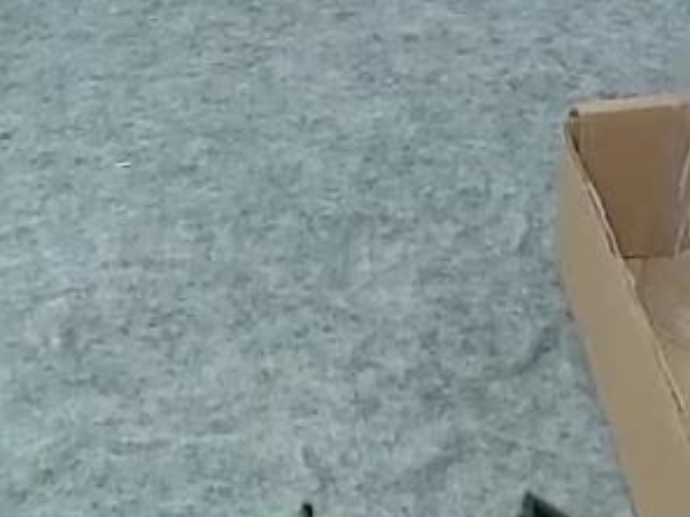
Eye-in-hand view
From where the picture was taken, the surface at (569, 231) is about 11.9 in away.
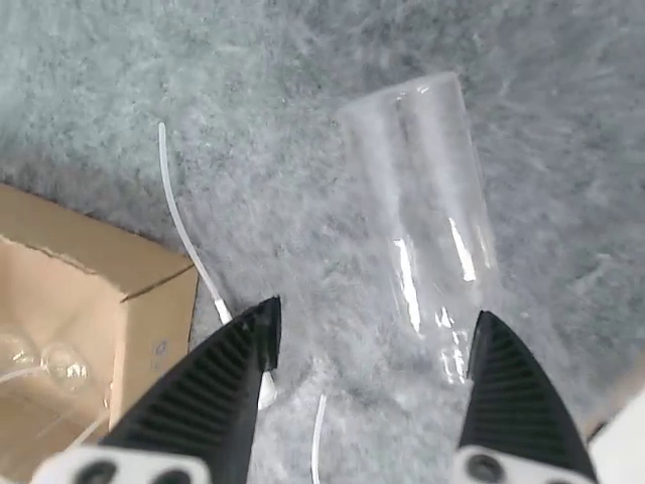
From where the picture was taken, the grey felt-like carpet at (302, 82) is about 7.7 in away.
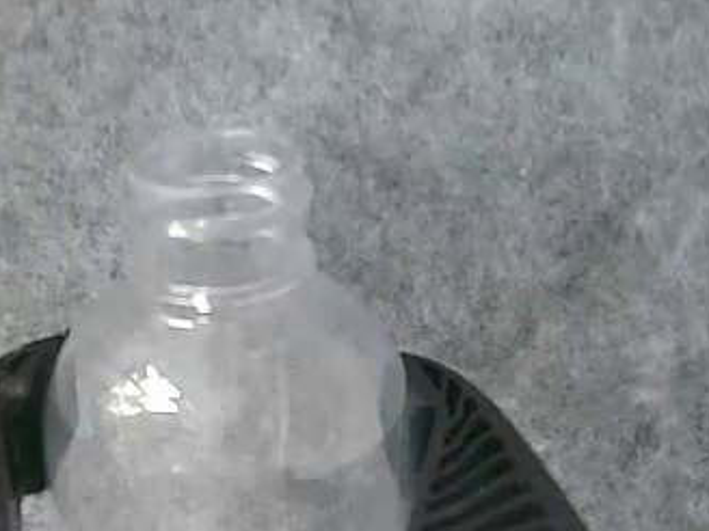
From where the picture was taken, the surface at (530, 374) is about 7.7 in away.
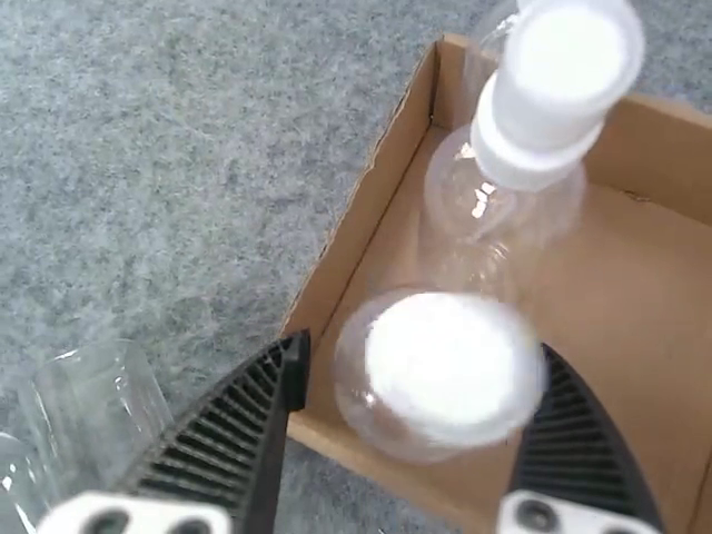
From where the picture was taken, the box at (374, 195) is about 7.8 in away.
